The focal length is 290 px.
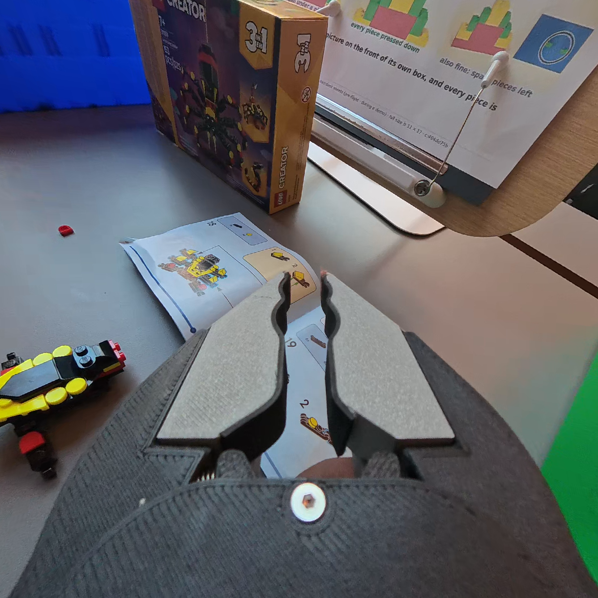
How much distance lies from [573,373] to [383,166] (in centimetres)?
21.6

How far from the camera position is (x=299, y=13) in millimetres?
188

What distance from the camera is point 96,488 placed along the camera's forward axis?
0.182 ft

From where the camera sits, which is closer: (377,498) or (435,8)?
(377,498)

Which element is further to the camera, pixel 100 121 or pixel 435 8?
pixel 100 121

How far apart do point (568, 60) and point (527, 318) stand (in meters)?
0.181

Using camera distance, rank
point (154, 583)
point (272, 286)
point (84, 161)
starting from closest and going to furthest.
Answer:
point (154, 583) < point (272, 286) < point (84, 161)

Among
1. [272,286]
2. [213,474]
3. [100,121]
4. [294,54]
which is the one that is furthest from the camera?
[100,121]

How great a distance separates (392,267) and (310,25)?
0.182m

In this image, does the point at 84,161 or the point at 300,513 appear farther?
the point at 84,161

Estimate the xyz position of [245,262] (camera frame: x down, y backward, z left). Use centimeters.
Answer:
(-2.7, -21.5, 3.9)

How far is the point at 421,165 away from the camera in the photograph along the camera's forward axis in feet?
0.736

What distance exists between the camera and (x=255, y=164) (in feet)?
0.846

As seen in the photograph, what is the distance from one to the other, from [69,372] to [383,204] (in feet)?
0.999

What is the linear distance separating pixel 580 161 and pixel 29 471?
348mm

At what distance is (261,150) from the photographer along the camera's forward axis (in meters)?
0.243

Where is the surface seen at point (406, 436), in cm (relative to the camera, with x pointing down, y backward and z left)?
(3.0, -6.3, -2.4)

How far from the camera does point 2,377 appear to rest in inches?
5.62

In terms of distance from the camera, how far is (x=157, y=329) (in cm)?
19.2

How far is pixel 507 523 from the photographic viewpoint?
0.162 ft

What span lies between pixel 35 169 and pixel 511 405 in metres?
0.440

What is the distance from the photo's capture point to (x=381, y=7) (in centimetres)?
22.8

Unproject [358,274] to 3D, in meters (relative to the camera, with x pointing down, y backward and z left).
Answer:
(-0.021, -0.251, -0.052)
